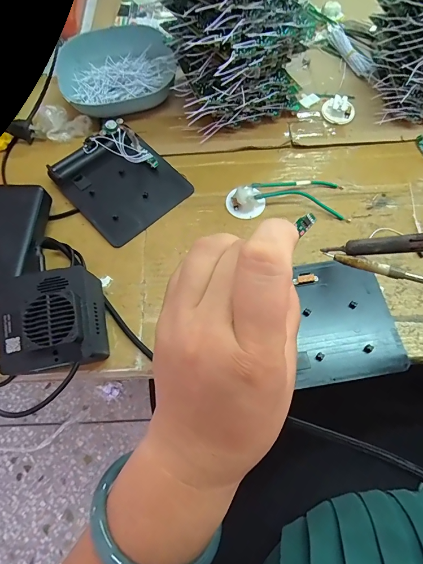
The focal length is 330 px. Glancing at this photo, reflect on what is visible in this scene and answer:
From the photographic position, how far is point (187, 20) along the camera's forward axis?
321 mm

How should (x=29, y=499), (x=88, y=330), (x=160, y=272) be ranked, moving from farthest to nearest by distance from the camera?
(x=29, y=499), (x=160, y=272), (x=88, y=330)

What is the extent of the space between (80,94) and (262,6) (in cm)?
23.6

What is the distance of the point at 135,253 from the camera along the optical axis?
338mm

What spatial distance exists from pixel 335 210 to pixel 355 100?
0.557 ft

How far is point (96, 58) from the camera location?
1.397ft

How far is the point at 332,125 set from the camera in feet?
1.302

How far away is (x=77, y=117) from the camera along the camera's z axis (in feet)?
1.297

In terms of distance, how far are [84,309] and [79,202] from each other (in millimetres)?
150

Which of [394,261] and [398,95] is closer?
[394,261]

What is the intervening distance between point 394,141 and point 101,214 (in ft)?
1.169

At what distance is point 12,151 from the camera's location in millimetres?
402

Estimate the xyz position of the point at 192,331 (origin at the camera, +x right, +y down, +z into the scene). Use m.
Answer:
(-0.008, 0.020, 0.130)

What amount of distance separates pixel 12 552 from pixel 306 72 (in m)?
1.234

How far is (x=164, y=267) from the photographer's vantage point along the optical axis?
1.085 feet

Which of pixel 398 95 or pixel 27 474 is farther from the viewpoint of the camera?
pixel 27 474

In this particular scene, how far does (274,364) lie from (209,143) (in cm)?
33.1

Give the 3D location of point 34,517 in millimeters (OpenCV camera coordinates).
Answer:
(-469, 624, 886)

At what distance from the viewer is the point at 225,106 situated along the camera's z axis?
362 mm

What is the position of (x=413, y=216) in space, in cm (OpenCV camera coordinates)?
(21.5, -7.0, 34.6)

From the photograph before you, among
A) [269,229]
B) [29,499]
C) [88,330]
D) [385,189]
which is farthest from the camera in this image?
[29,499]

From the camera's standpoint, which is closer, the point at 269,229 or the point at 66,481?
the point at 269,229

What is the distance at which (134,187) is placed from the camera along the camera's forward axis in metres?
0.366
